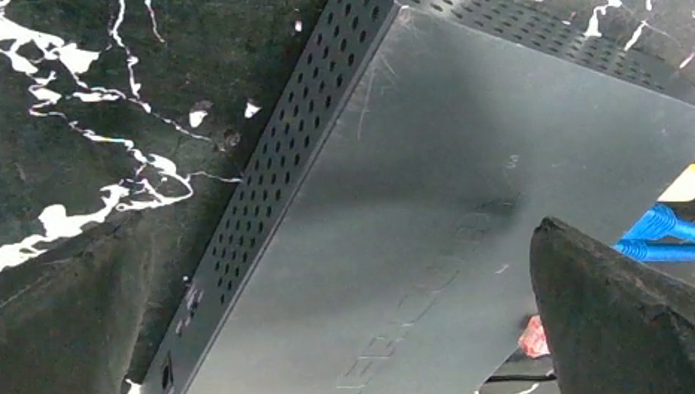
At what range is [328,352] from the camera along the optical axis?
17.8cm

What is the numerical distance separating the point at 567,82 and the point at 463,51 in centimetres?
2.8

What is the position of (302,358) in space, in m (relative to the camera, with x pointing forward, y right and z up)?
(0.175, -0.012, -0.043)

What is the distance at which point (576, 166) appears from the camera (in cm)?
15.0

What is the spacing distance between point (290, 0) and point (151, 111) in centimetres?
3.8

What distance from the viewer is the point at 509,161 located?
14.2 centimetres

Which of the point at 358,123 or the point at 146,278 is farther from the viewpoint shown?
the point at 146,278

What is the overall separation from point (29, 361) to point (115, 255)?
1.36 inches

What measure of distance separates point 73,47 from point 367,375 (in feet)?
0.40

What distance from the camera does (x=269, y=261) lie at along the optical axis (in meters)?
0.14

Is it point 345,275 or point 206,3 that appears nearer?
point 206,3

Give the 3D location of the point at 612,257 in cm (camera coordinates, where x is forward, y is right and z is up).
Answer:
(11.3, 4.6, -1.0)

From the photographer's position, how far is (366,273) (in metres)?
0.16

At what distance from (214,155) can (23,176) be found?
41 mm

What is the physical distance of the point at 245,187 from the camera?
6.02 inches

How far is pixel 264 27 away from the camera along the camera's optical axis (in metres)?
0.13

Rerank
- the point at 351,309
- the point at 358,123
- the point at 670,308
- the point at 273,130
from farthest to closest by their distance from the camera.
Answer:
the point at 351,309 → the point at 273,130 → the point at 358,123 → the point at 670,308

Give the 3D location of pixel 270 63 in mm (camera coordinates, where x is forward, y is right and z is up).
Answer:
(137, -16, 29)

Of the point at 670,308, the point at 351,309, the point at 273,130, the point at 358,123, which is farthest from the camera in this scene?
the point at 351,309

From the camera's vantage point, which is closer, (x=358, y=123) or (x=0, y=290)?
(x=0, y=290)

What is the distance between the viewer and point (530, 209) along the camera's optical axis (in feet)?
0.52

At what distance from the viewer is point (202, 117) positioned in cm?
14.2

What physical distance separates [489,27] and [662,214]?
11.0 cm
